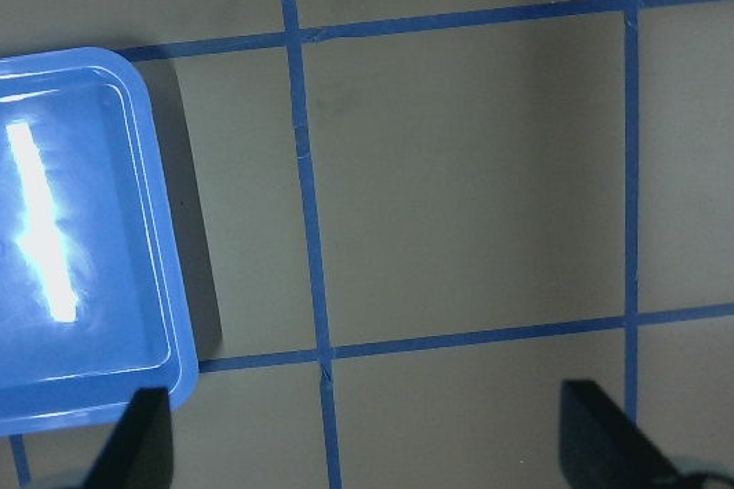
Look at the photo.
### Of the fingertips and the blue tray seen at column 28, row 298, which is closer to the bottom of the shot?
The fingertips.

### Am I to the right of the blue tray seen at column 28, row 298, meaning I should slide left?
Yes.

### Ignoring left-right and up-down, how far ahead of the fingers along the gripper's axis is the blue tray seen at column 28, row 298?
30.7 cm.

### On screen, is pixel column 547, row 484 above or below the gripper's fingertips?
Below.

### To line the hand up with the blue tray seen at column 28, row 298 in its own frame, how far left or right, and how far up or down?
Left 22.5 cm and down 7.4 cm.

